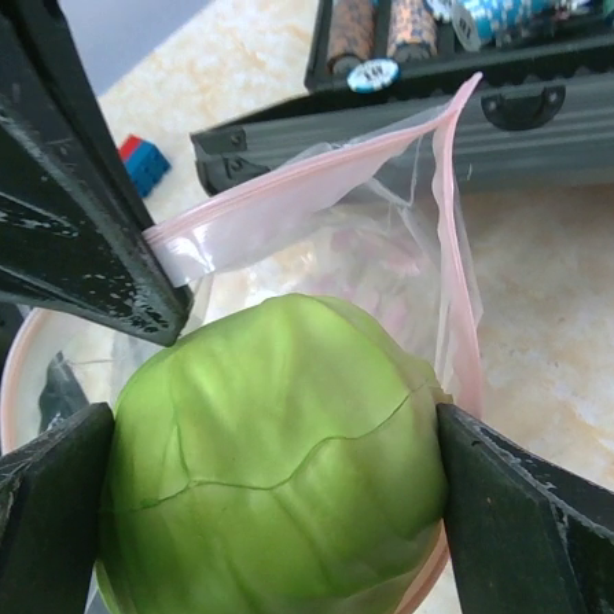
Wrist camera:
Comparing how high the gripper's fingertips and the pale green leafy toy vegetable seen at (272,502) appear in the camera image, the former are higher.
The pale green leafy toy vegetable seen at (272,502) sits 3.9 centimetres from the gripper's fingertips.
